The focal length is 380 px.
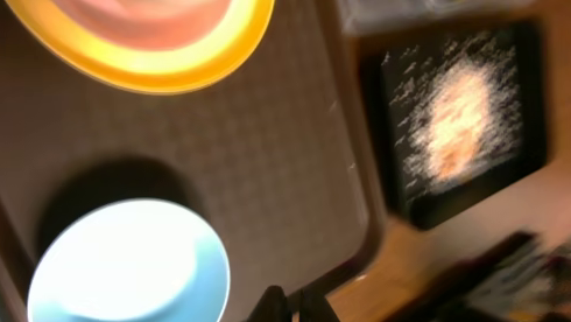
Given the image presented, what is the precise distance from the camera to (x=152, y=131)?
0.278 metres

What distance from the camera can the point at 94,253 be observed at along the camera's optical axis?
0.852 feet

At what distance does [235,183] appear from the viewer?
0.311 metres

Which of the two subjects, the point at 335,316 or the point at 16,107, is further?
the point at 16,107

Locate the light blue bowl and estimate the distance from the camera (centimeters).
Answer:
(128,289), 27.3 centimeters

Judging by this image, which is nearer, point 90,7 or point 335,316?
point 335,316

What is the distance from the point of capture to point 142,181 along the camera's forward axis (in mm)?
276

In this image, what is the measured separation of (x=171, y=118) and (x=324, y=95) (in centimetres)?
13.8

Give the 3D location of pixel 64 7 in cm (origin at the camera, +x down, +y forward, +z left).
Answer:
(-9.4, 23.4, 13.6)

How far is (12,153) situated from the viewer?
0.237m

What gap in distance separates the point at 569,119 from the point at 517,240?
208 mm

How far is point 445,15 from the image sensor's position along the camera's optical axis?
1.356 ft

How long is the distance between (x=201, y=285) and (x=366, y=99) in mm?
225

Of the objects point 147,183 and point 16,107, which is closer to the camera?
point 16,107

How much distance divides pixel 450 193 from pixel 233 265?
0.884 ft

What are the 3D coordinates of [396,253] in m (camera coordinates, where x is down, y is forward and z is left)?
(0.101, 0.407, -0.121)

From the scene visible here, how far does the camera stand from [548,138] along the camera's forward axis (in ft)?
1.572

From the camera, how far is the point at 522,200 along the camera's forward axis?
0.523 m
